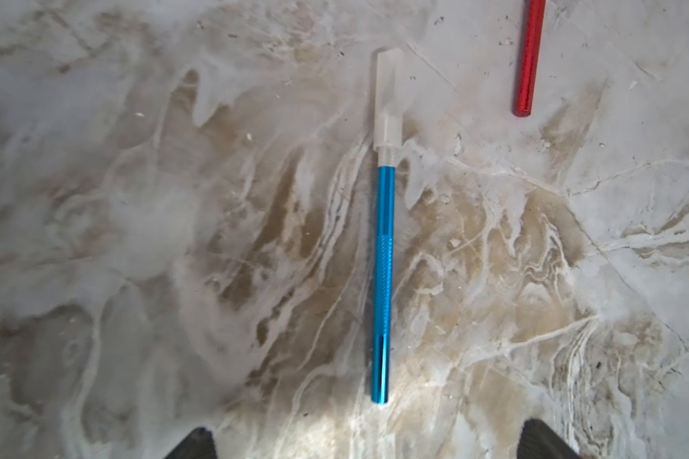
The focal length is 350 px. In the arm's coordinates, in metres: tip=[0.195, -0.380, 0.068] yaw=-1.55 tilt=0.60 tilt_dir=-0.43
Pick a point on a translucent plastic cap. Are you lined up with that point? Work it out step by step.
Translucent plastic cap: pixel (387, 98)
Spot straight below the gripper: (323, 380)
Offset right in the image ~ 0.027 m
Offset up in the image ~ 0.115 m
Image right, in the arm's axes = (cos(yaw), sin(yaw)) = (cos(-1.55), sin(-1.55)) = (0.021, -1.000)
Image up, in the arm's axes = (-sin(yaw), cos(yaw)) = (1.000, 0.021)
Move = offset right * image right + offset up * image up = 0.027 * (0.021, -1.000) + 0.115 * (1.000, 0.021) = (0.116, -0.025) m
New position = tip + move = (0.195, -0.380) + (0.116, -0.025) = (0.311, -0.405) m
Distance to move = sqrt(0.116**2 + (-0.025)**2) = 0.119 m
Lined up (within 0.02 m)? 0.119 >= 0.02, so no
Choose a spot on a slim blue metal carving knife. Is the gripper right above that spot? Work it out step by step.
Slim blue metal carving knife: pixel (383, 271)
Spot straight below the gripper: (323, 380)
Offset right in the image ~ 0.024 m
Offset up in the image ~ 0.043 m
Image right, in the arm's axes = (cos(yaw), sin(yaw)) = (cos(-1.55), sin(-1.55)) = (0.021, -1.000)
Image up, in the arm's axes = (-sin(yaw), cos(yaw)) = (1.000, 0.021)
Move = offset right * image right + offset up * image up = 0.024 * (0.021, -1.000) + 0.043 * (1.000, 0.021) = (0.044, -0.023) m
New position = tip + move = (0.195, -0.380) + (0.044, -0.023) = (0.239, -0.403) m
Distance to move = sqrt(0.044**2 + (-0.023)**2) = 0.050 m
Lined up (within 0.02 m)? 0.050 >= 0.02, so no
